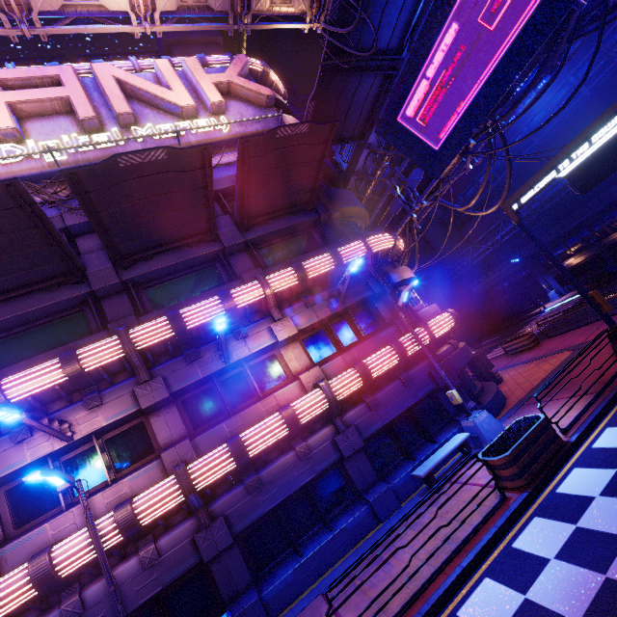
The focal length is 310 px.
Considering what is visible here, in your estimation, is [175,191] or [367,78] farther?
[367,78]

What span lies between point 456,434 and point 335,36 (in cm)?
1619

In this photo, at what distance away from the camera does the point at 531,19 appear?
10688mm

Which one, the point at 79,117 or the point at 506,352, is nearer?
the point at 79,117

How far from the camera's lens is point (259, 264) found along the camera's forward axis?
13.6 metres

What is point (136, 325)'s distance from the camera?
10789 mm

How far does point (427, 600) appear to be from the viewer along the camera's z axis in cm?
616

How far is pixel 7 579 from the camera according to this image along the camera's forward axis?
7.12 meters

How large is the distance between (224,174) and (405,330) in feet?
36.6

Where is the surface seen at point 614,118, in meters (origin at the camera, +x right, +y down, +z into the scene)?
(9.40, -5.85, 9.48)

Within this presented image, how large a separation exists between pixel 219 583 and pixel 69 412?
6710mm

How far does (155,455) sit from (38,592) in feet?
11.8

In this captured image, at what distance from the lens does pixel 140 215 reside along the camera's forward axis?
416 inches

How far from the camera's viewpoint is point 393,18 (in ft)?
41.4

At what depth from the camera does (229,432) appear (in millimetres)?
10195

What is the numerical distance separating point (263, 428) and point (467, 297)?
42525mm

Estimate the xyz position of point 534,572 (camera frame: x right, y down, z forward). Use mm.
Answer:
(4128, 4814, 5633)

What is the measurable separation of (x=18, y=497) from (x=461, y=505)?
41.1ft

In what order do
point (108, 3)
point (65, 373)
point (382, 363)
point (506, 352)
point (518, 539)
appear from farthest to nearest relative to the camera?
point (506, 352) > point (108, 3) > point (382, 363) > point (65, 373) > point (518, 539)

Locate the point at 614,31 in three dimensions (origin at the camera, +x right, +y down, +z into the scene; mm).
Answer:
(25192, -22812, 25391)

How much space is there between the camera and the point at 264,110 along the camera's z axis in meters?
15.8

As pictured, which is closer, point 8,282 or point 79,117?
point 8,282

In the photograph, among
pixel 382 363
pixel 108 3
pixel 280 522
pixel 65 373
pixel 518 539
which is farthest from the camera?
pixel 108 3
